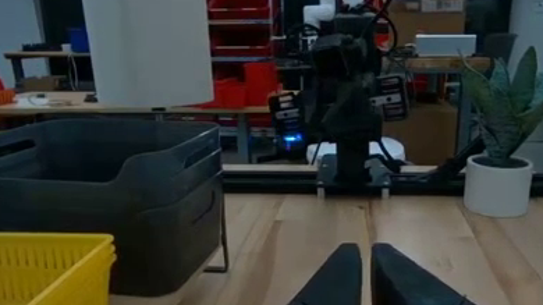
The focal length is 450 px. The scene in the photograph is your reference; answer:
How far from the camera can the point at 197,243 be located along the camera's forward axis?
0.442 meters

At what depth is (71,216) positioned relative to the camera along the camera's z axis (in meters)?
0.399

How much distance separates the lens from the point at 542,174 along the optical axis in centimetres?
72.9

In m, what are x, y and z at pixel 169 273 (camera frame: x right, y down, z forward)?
(-0.090, 0.108, 0.409)

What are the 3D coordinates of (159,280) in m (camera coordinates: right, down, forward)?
(-0.098, 0.114, 0.408)

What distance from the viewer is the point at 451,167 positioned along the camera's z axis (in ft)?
2.450

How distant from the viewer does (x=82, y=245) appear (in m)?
0.352

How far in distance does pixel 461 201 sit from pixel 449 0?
82.37 inches

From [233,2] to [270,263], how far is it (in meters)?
3.376

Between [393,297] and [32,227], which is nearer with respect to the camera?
[393,297]

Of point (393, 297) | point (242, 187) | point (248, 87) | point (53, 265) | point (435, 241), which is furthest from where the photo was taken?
point (248, 87)

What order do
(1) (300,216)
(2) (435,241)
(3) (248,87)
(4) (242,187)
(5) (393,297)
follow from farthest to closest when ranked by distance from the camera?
(3) (248,87) > (4) (242,187) > (1) (300,216) > (2) (435,241) > (5) (393,297)

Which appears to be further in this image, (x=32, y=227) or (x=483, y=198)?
(x=483, y=198)

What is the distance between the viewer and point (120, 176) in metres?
0.380

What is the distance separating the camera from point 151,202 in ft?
1.268

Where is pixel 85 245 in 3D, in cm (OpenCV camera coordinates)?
(-13.7, 7.0, 35.2)

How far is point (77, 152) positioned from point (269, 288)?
26.4 cm

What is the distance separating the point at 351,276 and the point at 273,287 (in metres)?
0.418

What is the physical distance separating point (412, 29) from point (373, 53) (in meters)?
2.062

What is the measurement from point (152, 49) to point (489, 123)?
0.475 meters

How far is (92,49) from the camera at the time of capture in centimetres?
62.9

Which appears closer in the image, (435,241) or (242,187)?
(435,241)

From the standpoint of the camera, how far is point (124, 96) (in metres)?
0.625
